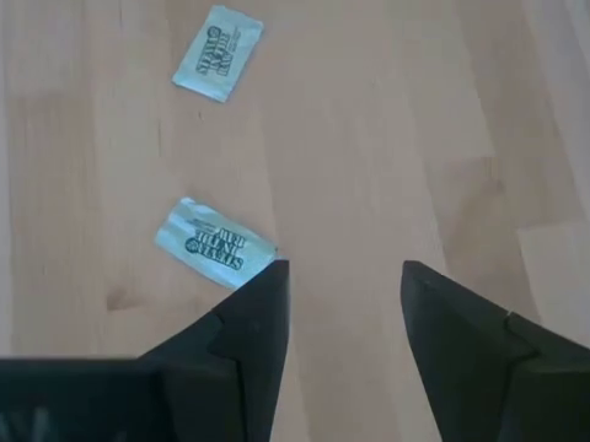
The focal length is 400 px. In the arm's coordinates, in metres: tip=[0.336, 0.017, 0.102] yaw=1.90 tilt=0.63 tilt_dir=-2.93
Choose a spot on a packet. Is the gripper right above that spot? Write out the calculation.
Packet: at (215, 243)
Spot straight below the gripper: (305, 308)
Gap right in the picture: about -0.051 m
Gap up in the picture: about 0.034 m
Picture right, in the arm's axes = (cos(yaw), sin(yaw)) = (cos(1.90), sin(1.90)) = (-0.323, 0.946)
Picture up, in the arm's axes = (-sin(yaw), cos(yaw)) = (-0.946, -0.323)
Move = gap right * picture right + gap up * picture up = -0.051 * (-0.323, 0.946) + 0.034 * (-0.946, -0.323) = (-0.016, -0.059) m
Goal = tip + move = (0.336, 0.017) + (-0.016, -0.059) = (0.320, -0.042) m
Distance to move = sqrt((-0.016)^2 + (-0.059)^2) = 0.061 m
Lined up (within 0.02 m)? 0.061 >= 0.02, so no
